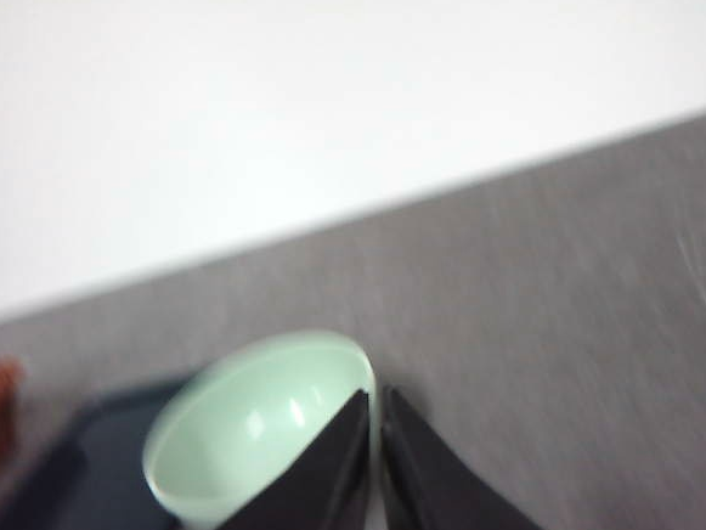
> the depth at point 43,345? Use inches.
26.8
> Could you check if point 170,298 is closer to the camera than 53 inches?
Yes.
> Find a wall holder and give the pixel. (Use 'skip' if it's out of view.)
skip
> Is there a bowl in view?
Yes.
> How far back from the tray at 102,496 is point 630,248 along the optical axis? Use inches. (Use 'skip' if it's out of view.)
2.3
